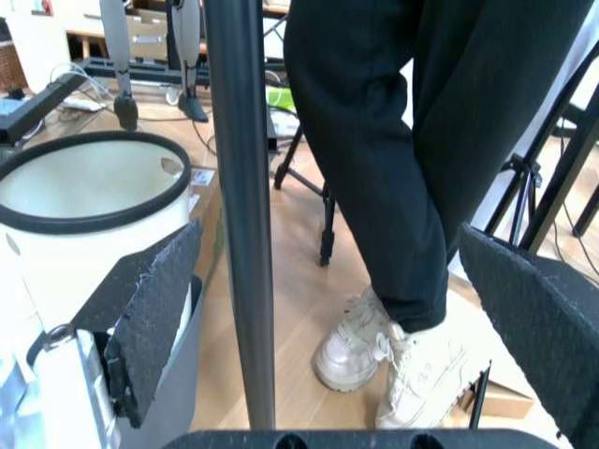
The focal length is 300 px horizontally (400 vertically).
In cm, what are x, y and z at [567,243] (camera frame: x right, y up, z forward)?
(109.2, -4.9, 121.1)

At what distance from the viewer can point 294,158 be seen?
1416 mm

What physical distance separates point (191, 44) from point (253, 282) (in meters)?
1.024

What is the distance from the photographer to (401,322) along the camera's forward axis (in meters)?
0.570

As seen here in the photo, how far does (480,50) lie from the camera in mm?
358

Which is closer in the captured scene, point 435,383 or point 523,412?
point 435,383

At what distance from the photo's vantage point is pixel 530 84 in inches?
14.13

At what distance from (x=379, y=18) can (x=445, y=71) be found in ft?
0.340

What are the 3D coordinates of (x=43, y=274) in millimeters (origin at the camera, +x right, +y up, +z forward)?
(-277, -38, 322)

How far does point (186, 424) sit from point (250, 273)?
386mm

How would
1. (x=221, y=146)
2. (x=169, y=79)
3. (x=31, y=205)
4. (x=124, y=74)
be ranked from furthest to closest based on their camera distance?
(x=169, y=79), (x=124, y=74), (x=31, y=205), (x=221, y=146)

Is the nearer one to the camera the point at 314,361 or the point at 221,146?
the point at 221,146

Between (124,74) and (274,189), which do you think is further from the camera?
(274,189)

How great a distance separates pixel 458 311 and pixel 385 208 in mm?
248

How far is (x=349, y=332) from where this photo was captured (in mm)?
698

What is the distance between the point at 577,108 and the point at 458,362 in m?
0.522

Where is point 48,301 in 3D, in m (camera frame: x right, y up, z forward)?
(-0.290, -0.064, 0.342)

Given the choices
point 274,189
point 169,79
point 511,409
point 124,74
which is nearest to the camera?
point 511,409

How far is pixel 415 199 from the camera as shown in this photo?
18.07 inches

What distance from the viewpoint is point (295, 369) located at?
2.351 feet

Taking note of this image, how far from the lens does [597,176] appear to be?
173.0 cm

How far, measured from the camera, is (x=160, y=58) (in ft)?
6.005

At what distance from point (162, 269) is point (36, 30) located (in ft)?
7.046
